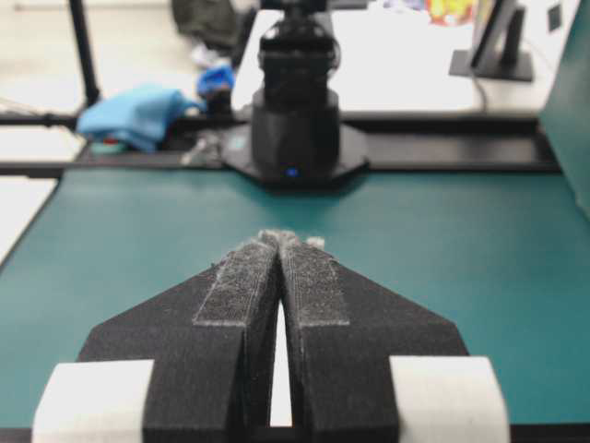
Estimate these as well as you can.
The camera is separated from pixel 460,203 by 77.0 cm.
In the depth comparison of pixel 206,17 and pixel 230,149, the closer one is pixel 230,149.
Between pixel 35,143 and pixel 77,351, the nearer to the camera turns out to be pixel 77,351.
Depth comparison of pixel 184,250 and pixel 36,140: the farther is pixel 36,140.
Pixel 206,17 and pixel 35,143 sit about 218.7 cm from each other.
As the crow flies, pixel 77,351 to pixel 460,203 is 49.3 cm.
